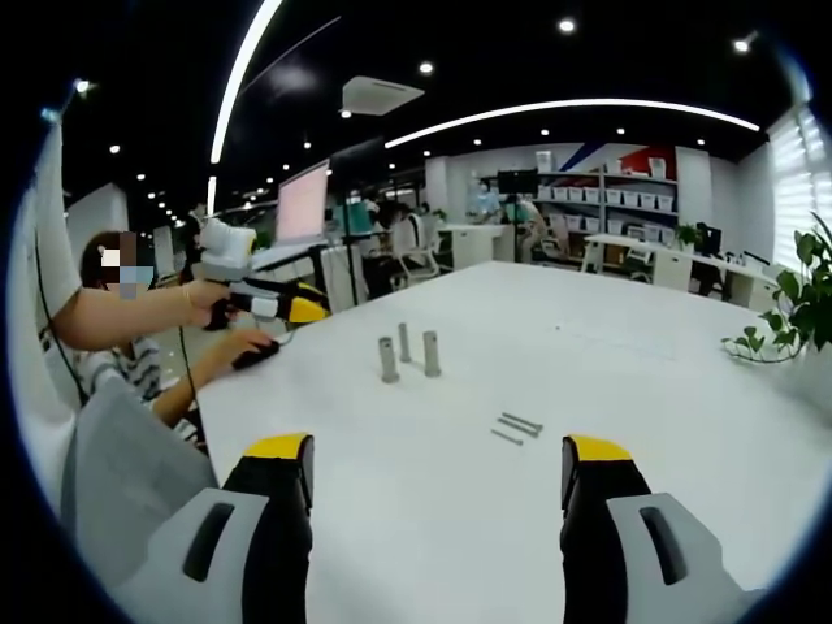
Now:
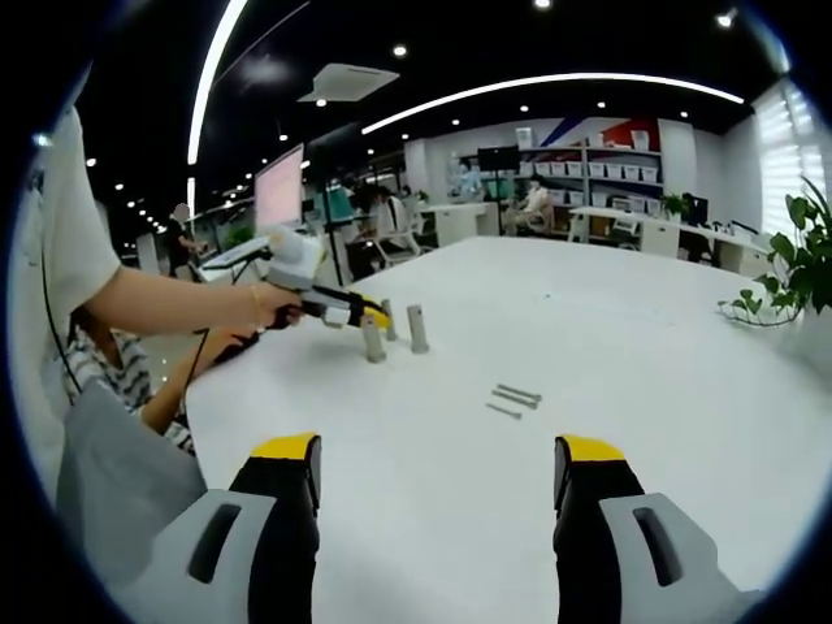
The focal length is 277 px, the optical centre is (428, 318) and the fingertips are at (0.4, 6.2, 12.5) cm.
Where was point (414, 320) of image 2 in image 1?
[428, 345]
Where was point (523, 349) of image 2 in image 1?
[529, 379]
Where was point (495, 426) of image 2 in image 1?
[499, 453]
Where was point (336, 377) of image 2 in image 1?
[351, 394]
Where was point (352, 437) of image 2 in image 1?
[359, 454]
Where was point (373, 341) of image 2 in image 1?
[388, 362]
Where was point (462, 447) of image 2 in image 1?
[466, 469]
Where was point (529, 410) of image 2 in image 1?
[531, 438]
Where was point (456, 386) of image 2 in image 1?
[465, 411]
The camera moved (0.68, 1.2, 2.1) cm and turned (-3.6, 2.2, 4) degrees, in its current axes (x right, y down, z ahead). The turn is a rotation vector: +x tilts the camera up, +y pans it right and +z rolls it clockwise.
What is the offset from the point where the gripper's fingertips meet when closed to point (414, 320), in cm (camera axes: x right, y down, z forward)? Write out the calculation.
Same point in image 1: (428, 345)
Lens distortion: small
Without the rotation = (428, 345) rotated by (3.6, -2.2, -4) degrees = (419, 328)
Shift in y = 328 − 320 = 8 px, too small to triangulate
Estimated depth ≈ 35.6 cm
Right of the camera = (x − centre x) × depth / focal length = (414 − 428) × 35.6 / 277 = -1.8 cm
Down from the camera = (y − centre y) × depth / focal length = (320 − 318) × 35.6 / 277 = 0.3 cm
Offset = (right, down, depth) − fingertips = (-1.8, 0.3, 35.6) − (0.4, 6.2, 12.5) = (-2.2, -5.9, 23.1) cm
Would closing now pinch that exact spot? no
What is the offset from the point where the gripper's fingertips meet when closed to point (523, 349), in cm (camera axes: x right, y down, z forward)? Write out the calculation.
Same point in image 1: (529, 379)
Lens distortion: small
Without the rotation = (529, 379) rotated by (3.6, -2.2, -4) degrees = (519, 354)
Shift in y = 354 − 349 = 5 px, too small to triangulate
Estimated depth ≈ 35.0 cm
Right of the camera ≈ 12.5 cm
Down from the camera ≈ 4.1 cm
Offset = (right, down, depth) − fingertips = (12.5, 4.1, 35.0) − (0.4, 6.2, 12.5) = (12.1, -2.1, 22.5) cm
Would closing now pinch that exact spot? no
